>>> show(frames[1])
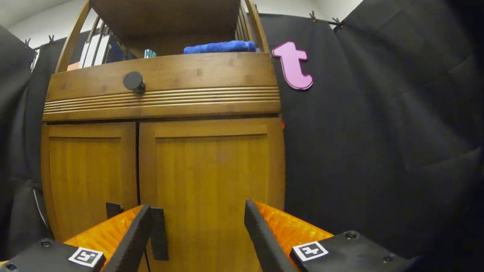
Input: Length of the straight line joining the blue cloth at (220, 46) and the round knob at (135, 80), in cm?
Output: around 23.5 cm
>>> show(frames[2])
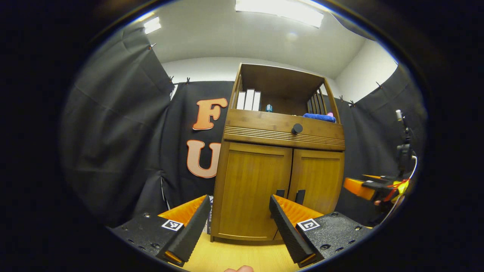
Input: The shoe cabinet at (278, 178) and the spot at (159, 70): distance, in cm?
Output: around 126.5 cm
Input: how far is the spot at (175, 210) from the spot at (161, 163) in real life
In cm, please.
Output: around 95.3 cm
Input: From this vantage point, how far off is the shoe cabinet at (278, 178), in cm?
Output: around 41.6 cm
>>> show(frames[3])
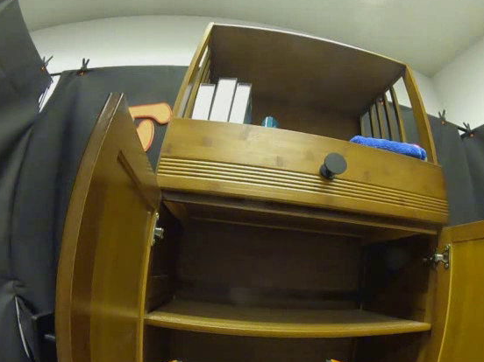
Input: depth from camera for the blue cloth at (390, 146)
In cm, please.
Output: around 54.1 cm
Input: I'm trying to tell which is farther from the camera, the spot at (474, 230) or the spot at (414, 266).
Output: the spot at (414, 266)
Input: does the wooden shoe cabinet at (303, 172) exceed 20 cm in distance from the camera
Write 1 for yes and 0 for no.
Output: 1
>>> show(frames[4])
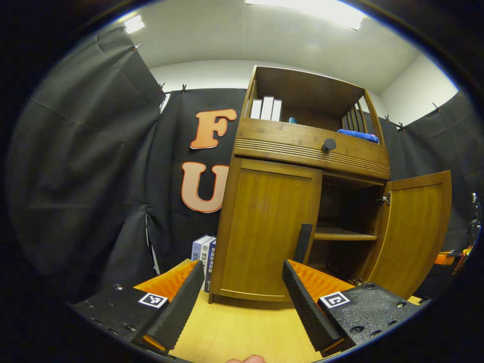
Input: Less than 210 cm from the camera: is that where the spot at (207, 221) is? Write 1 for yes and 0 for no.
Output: 1
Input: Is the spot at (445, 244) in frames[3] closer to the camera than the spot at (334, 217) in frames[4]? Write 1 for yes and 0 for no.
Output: 1
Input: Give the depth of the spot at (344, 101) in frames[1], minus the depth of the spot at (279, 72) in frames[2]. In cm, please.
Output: 26.0 cm
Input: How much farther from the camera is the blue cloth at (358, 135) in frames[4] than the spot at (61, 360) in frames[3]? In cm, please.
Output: 35.6 cm
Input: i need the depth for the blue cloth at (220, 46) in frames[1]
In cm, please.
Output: around 42.9 cm
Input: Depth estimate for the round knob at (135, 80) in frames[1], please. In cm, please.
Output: around 30.9 cm
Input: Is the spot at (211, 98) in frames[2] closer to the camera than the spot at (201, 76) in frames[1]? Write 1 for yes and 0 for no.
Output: 0
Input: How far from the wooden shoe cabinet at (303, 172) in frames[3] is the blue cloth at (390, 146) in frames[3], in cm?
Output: around 24.0 cm
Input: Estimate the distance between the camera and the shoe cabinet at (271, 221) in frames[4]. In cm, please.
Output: around 43.2 cm
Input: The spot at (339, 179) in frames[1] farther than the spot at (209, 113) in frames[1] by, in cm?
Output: around 52.2 cm
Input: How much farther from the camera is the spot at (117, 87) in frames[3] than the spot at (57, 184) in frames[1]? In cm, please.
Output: 72.3 cm
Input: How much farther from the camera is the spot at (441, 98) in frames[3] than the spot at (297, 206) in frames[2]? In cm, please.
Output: 187.8 cm
